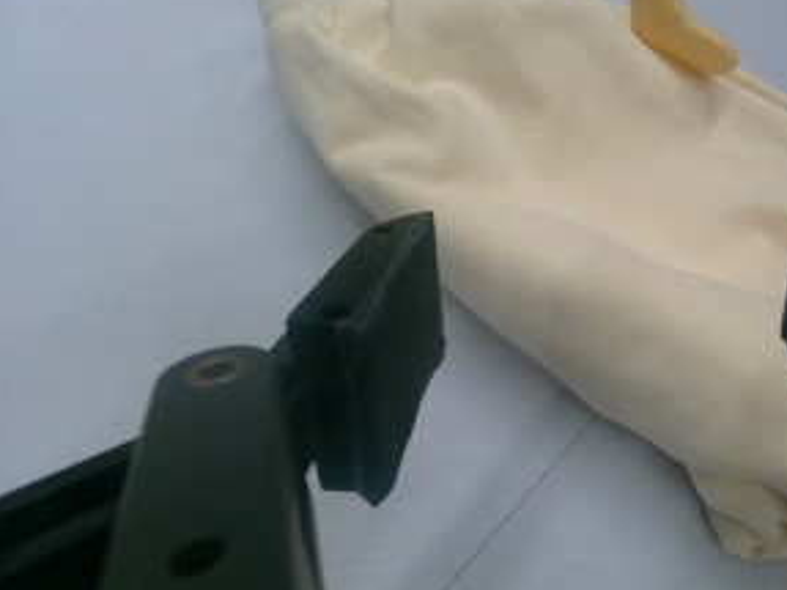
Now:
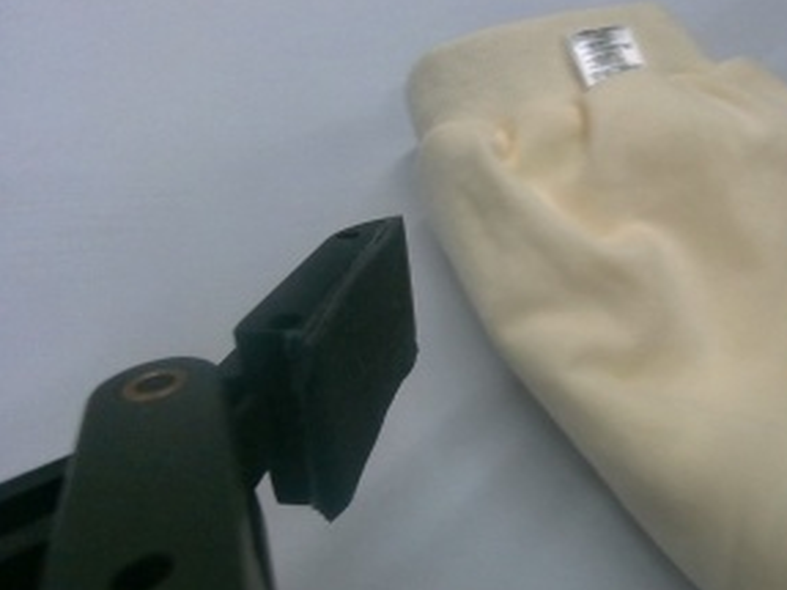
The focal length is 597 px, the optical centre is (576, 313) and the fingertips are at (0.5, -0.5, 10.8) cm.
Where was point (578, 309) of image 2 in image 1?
[393, 136]
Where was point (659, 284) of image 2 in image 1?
[465, 122]
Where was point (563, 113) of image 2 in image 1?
out of view
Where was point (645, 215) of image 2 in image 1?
[449, 74]
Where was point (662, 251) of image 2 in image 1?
[465, 99]
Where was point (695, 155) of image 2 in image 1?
[479, 21]
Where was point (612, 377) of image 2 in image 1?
[420, 181]
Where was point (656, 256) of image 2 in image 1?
[460, 103]
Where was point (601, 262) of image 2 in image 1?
[413, 105]
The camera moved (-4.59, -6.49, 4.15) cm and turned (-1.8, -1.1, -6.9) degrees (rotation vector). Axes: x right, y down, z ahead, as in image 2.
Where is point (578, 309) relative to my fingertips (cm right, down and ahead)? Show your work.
Match in image 1: (393, 136)
Lens distortion: small
Without the rotation = (393, 136) rotated by (1.8, 1.1, 6.9) degrees = (427, 96)
Parallax in y = 96 − 309 = -213 px
Pixels from centre = 96 − 313 = -217 px
Depth = (focal length × move down − pixels from centre × move ahead) ÷ parallax = (597 × (-6.49) − (-217) × 4.15) ÷ (-213) = (-3874.53 − (-900.55)) ÷ (-213) = -2973.98 ÷ (-213) = 14.0 cm
Right of the camera = (x − centre x) × depth ÷ focal length = (578 − 576) × 14.0 ÷ 597 = 0.0 cm
Down from the camera = (y − centre y) × depth ÷ focal length = (309 − 313) × 14.0 ÷ 597 = -0.1 cm
From the fingertips = (right, down, depth) − fingertips = (0.0, -0.1, 14.0) − (0.5, -0.5, 10.8) = (-0.5, 0.4, 3.2) cm
Between the fingers? no
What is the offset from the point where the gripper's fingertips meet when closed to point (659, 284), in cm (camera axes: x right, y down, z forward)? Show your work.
Match in image 1: (465, 122)
Lens distortion: small
Without the rotation = (465, 122) rotated by (1.8, 1.1, 6.9) degrees = (501, 90)
Parallax in y = 90 − 284 = -194 px
Pixels from centre = 90 − 313 = -223 px
Depth = (focal length × move down − pixels from centre × move ahead) ÷ parallax = (597 × (-6.49) − (-223) × 4.15) ÷ (-194) = (-3874.53 − (-925.45)) ÷ (-194) = -2949.08 ÷ (-194) = 15.2 cm
Right of the camera = (x − centre x) × depth ÷ focal length = (659 − 576) × 15.2 ÷ 597 = 2.1 cm
Down from the camera = (y − centre y) × depth ÷ focal length = (284 − 313) × 15.2 ÷ 597 = -0.7 cm
From the fingertips = (right, down, depth) − fingertips = (2.1, -0.7, 15.2) − (0.5, -0.5, 10.8) = (1.6, -0.2, 4.4) cm
Between the fingers? no
